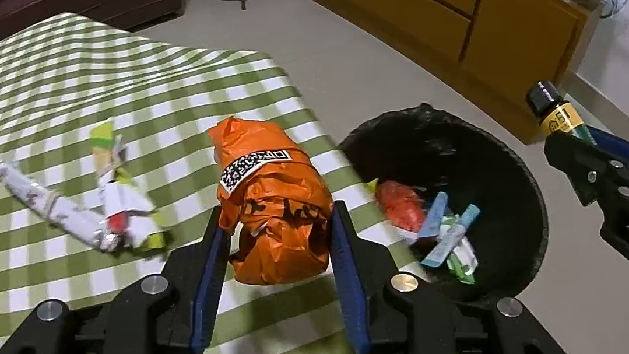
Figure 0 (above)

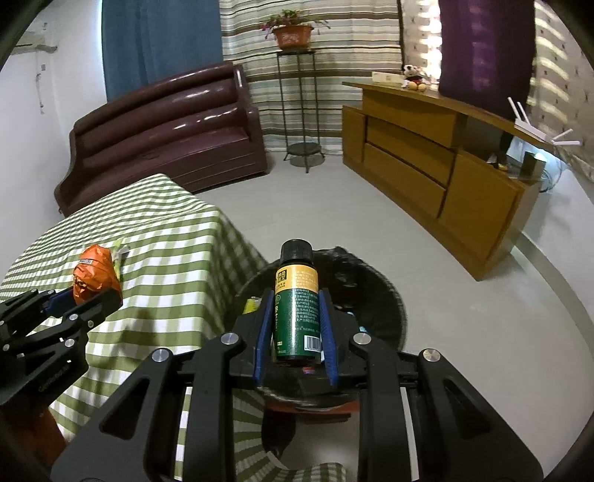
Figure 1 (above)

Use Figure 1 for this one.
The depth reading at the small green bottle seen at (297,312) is 4 inches.
